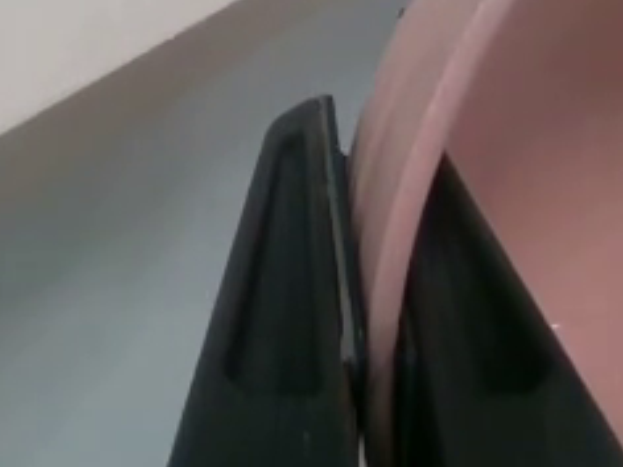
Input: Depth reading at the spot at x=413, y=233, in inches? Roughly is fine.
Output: About 4in from the camera.
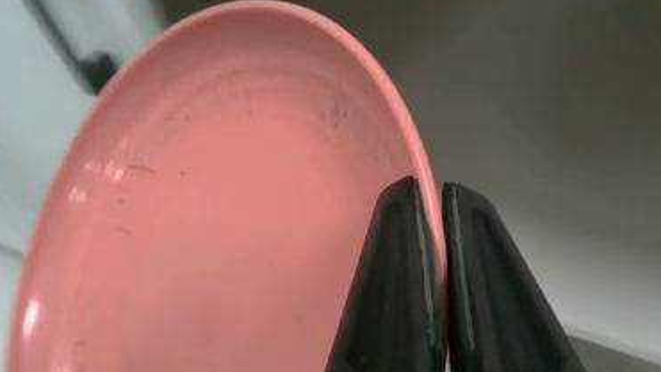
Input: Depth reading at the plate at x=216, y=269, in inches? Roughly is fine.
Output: About 7in from the camera.
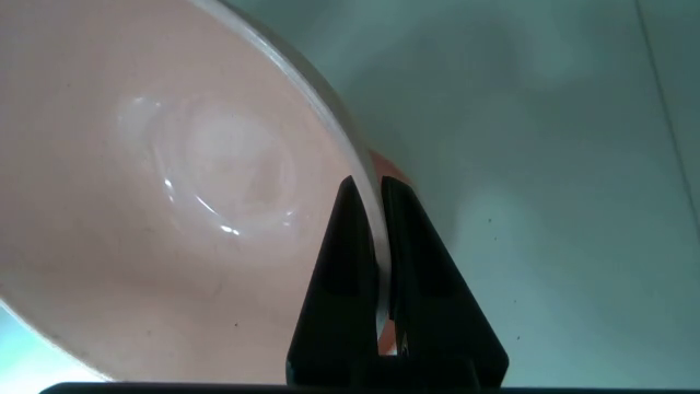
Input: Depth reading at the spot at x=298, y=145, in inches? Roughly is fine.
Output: About 6in from the camera.
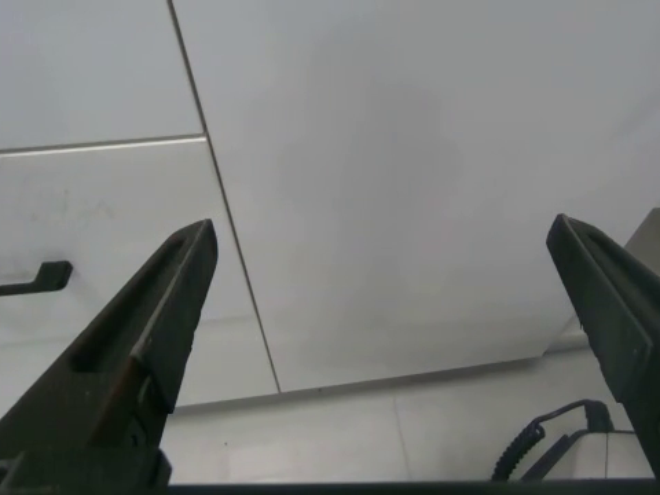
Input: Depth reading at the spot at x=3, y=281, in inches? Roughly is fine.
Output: About 15in from the camera.
